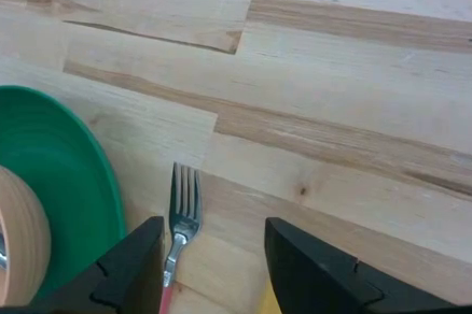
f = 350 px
The photo places the plate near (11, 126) at a depth of 0.32 m.
To line up with the plate, the gripper must shift left.
Ignoring sideways offset, the fork near (185, 189) is ahead of the fingertips along the gripper's axis by 0.15 m.
